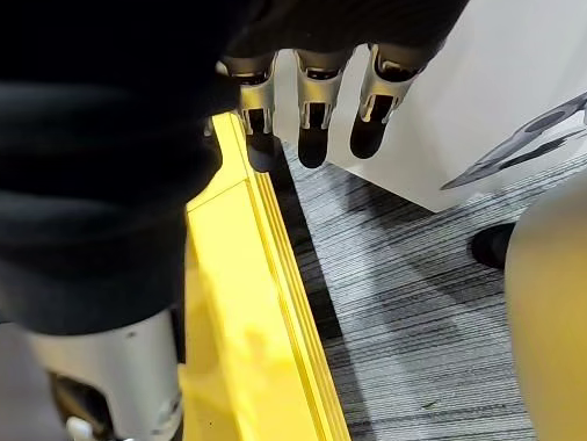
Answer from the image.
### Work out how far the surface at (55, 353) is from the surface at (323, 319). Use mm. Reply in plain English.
Roughly 621 mm.

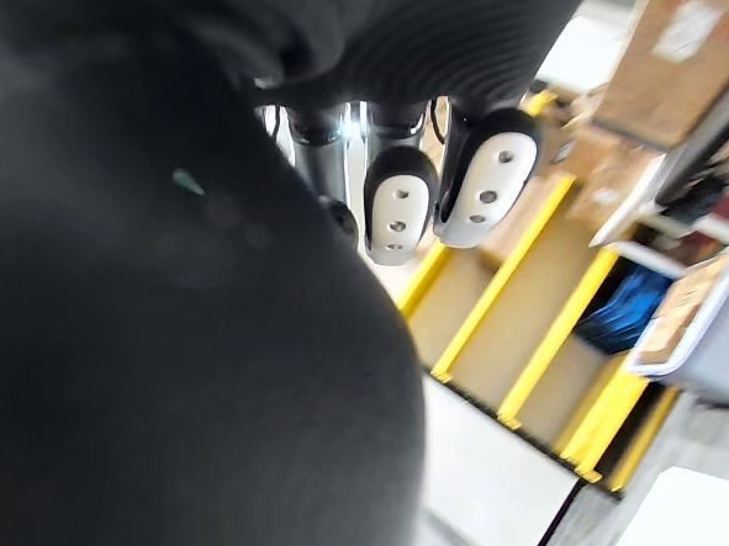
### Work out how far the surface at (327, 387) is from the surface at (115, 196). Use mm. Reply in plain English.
Roughly 34 mm.

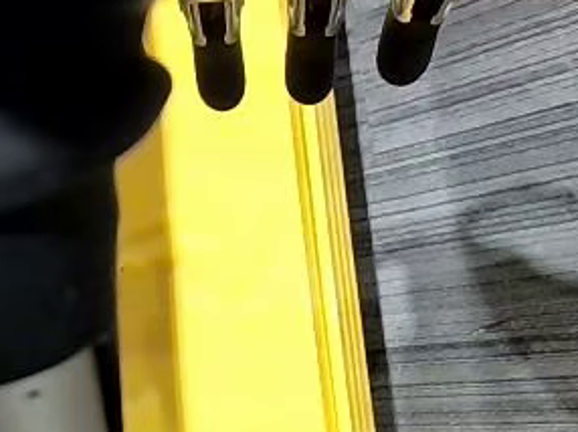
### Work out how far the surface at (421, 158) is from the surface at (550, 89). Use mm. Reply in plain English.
Roughly 133 mm.

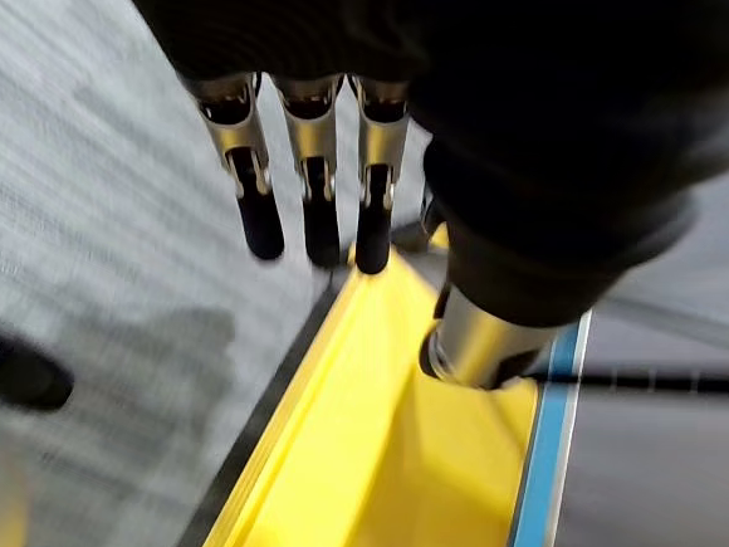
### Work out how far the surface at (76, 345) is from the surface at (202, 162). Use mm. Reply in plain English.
Roughly 302 mm.

